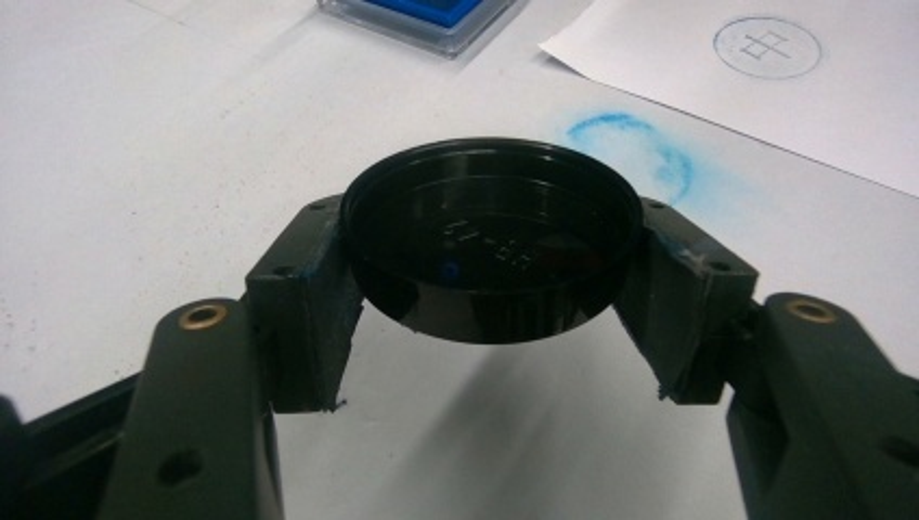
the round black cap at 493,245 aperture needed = 4.9 centimeters
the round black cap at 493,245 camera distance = 9.2 centimeters
